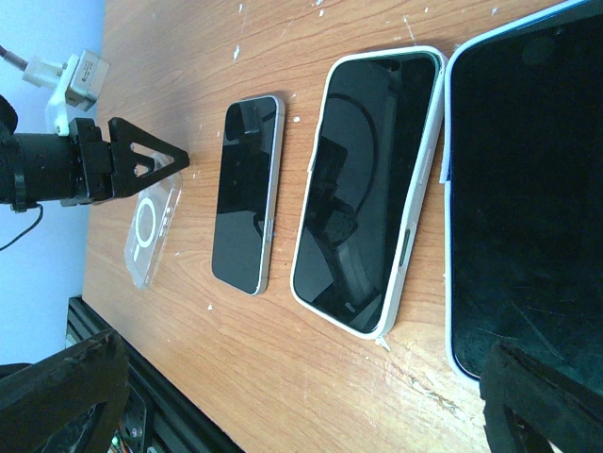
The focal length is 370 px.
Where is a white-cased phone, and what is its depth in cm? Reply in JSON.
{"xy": [368, 188], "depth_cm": 19.7}
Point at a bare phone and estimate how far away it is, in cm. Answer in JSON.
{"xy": [248, 193], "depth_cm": 28.3}
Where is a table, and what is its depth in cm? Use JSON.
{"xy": [187, 57], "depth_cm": 38.3}
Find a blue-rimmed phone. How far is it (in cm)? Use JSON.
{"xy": [528, 188], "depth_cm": 14.3}
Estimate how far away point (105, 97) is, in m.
0.585
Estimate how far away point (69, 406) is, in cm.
7.3
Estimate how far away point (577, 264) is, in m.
0.131
